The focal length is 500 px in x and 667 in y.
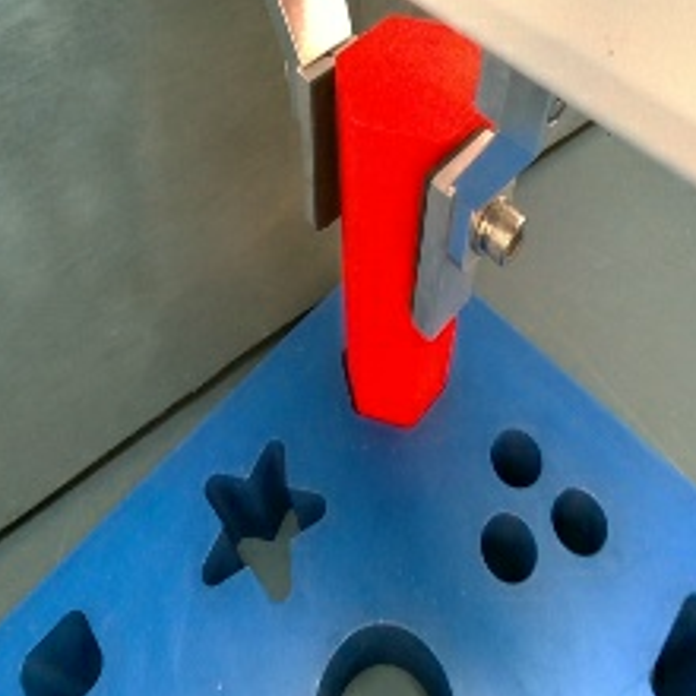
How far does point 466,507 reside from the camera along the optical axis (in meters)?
0.168

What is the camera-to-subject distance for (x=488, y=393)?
0.188 metres

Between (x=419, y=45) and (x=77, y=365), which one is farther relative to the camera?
(x=77, y=365)

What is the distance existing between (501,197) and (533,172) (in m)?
0.248

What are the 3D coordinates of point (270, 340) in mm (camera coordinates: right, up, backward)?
(-43, 3, -275)

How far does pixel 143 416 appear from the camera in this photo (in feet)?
0.822

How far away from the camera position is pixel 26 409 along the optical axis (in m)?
0.231

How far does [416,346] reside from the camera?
0.158 meters

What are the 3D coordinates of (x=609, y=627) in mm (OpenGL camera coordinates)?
(79, -64, -148)

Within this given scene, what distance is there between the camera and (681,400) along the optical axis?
0.805 feet

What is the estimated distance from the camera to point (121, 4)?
0.231m

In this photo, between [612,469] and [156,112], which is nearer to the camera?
[612,469]

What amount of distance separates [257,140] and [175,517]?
0.500 ft

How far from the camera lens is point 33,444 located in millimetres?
233

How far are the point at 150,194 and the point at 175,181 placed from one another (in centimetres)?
1.3

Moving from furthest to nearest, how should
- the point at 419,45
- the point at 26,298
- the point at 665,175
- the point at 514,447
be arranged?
the point at 665,175, the point at 26,298, the point at 514,447, the point at 419,45

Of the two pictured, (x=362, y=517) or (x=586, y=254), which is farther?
(x=586, y=254)

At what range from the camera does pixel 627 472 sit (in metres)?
0.169

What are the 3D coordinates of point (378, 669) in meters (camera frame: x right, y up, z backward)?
(0.011, -0.090, -0.183)

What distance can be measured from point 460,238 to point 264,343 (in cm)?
17.7

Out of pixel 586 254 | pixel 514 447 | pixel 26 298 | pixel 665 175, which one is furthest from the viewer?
pixel 665 175

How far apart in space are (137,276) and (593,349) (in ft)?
0.776

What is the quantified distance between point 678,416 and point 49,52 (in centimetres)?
32.4
